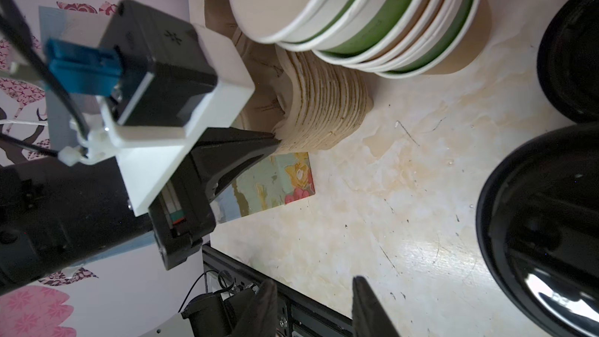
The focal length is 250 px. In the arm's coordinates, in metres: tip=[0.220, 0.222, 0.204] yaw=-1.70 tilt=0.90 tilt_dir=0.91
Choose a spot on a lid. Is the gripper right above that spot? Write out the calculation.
Lid: pixel (579, 219)
Going straight down, the gripper lands at: (475, 202)
Offset right in the image ≈ 0.066 m
Offset up in the image ≈ 0.027 m (measured in the arm's xy plane; from this camera angle, the point appears below the landing spot)
Image right, in the arm's axes = (cos(yaw), sin(yaw)) = (cos(-1.70), sin(-1.70)) = (-0.129, -0.992)
Image up, in the arm's axes = (-sin(yaw), cos(yaw)) = (0.992, -0.129)
Move = offset right × image right + offset up × image up = 0.066 × (-0.129, -0.992) + 0.027 × (0.992, -0.129) = (0.018, -0.069) m
New position = tip + move = (0.220, 0.222) + (0.018, -0.069) = (0.238, 0.153) m
Length of the move = √(0.018² + (-0.069)²) = 0.071 m
Lined up (within 0.02 m)? 0.071 ≥ 0.02, so no
